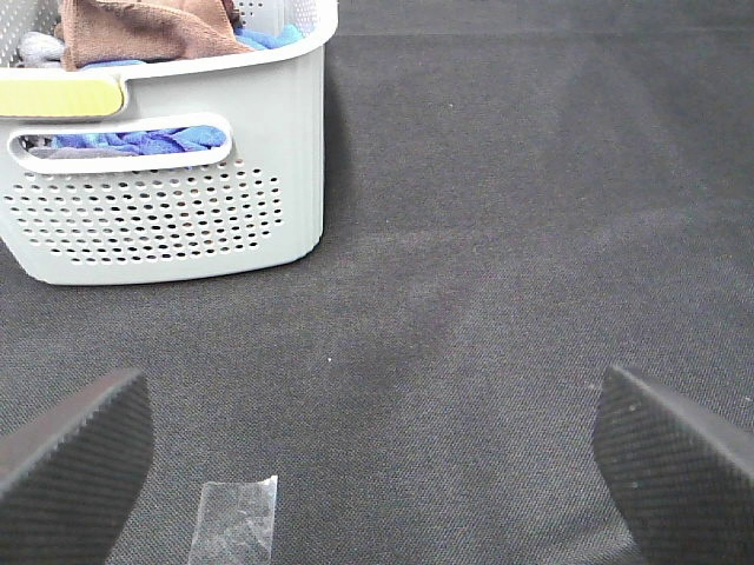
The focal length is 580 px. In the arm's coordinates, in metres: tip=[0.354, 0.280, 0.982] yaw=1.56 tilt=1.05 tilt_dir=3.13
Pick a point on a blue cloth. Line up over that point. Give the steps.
Blue cloth: pixel (136, 141)
Spot straight below the gripper: below the picture
Gap right in the picture ≈ -0.163 m
Gap up in the picture ≈ 0.274 m
Picture right, in the arm's axes = (cos(yaw), sin(yaw)) = (cos(1.56), sin(1.56)) = (0.011, 1.000)
Picture up, in the arm's axes = (-sin(yaw), cos(yaw)) = (-1.000, 0.011)
Move = gap right · picture right + gap up · picture up = -0.163 · (0.011, 1.000) + 0.274 · (-1.000, 0.011) = (-0.276, -0.160) m
New position = tip + move = (0.354, 0.280) + (-0.276, -0.160) = (0.078, 0.120) m
Distance to move = √((-0.276)² + (-0.160)²) = 0.319 m
Lined up already (within 0.02 m)? 0.319 ≥ 0.02, so no
